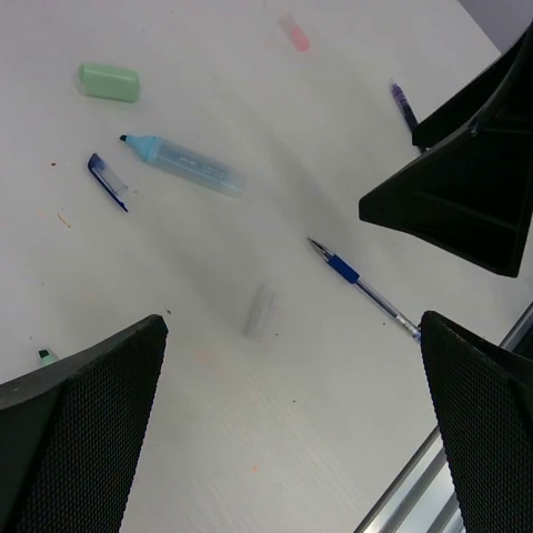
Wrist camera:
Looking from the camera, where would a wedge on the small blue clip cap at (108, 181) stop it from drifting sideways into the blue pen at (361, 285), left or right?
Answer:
right
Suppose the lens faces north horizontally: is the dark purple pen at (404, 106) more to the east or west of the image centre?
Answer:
east
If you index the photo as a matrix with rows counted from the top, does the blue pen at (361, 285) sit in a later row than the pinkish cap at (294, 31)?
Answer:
yes
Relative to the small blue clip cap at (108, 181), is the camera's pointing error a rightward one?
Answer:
yes
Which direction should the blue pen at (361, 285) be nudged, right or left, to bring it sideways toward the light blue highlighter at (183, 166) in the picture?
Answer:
left
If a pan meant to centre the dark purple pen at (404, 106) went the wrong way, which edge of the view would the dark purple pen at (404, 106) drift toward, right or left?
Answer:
right
